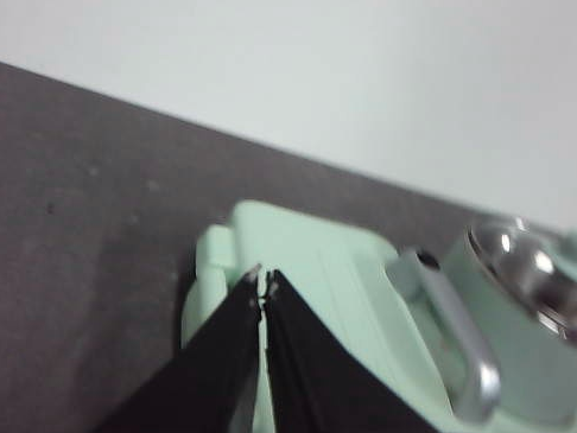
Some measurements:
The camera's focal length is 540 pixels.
find the forward offset of the hinged cover near (331, 284) from the fingertips along the approach axis
Reply in plain English.
=> About 0.249 m along the axis.
How far should the hand move laterally to line up with the hinged cover near (331, 284)? Reply in plain English.
=> It's 0.051 m right.
